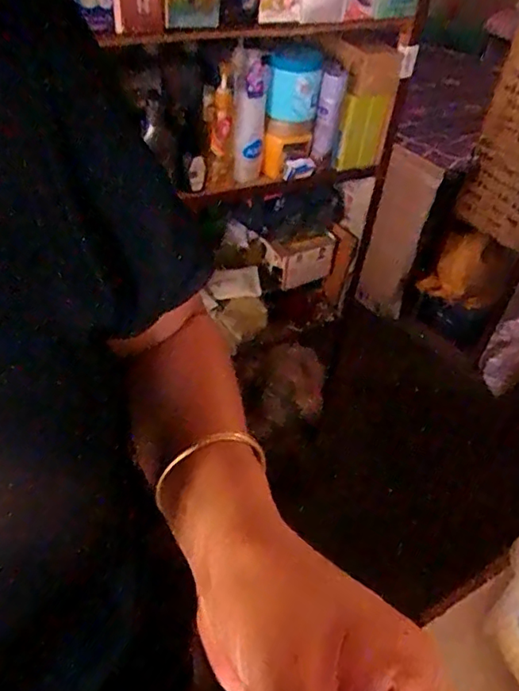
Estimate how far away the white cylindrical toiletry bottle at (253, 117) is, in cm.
94.3
